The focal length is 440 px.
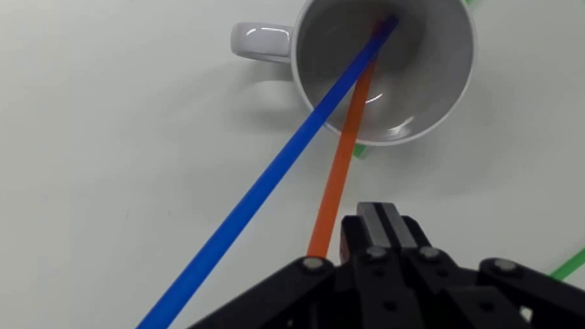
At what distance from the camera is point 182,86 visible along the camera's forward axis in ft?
1.039

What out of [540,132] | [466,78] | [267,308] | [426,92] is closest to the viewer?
[267,308]

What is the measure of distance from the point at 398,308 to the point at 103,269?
0.302 m

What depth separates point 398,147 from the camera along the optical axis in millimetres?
327

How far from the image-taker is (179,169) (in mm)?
326

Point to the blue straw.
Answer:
(265, 183)

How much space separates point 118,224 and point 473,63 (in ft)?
0.872

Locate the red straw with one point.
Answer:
(339,170)

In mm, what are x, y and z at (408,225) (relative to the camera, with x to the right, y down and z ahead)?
(40, 22, 153)

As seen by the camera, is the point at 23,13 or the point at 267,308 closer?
the point at 267,308

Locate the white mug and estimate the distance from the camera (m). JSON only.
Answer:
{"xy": [427, 64], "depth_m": 0.280}

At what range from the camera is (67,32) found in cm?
31.0

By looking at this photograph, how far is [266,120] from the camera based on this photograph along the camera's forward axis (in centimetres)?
32.2

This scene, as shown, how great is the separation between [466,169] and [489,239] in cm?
6.0

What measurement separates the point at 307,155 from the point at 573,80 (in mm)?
198

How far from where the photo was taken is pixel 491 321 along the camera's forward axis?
0.292 feet

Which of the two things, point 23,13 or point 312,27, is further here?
point 23,13

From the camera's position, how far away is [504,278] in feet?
0.383

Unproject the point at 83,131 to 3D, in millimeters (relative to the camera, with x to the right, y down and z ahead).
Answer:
(-152, -24, 321)

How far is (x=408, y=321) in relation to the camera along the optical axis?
8.9 cm
